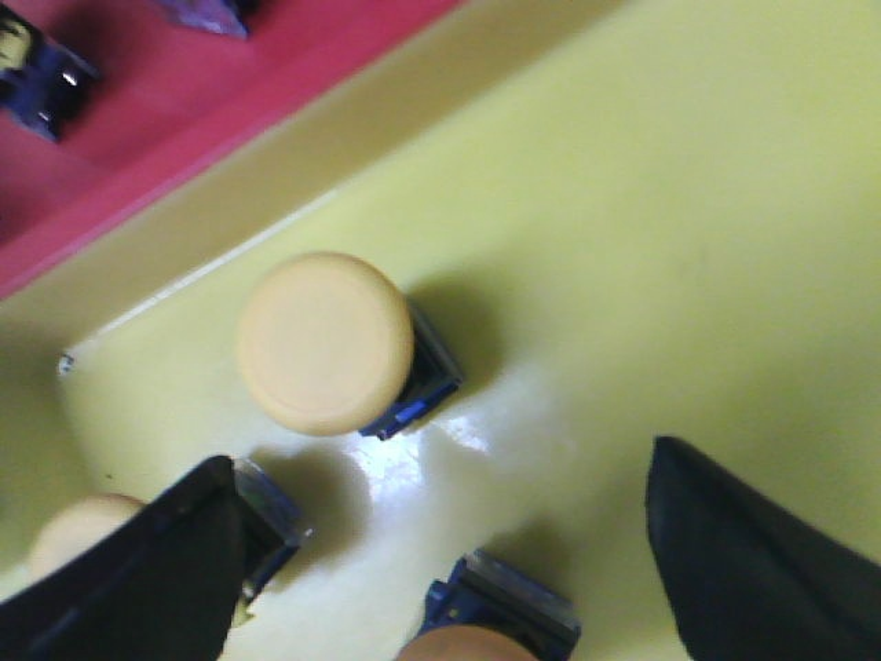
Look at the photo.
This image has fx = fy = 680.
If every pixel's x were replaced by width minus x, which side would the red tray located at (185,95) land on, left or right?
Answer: right
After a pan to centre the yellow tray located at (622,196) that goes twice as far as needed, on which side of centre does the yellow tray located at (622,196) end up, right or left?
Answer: left
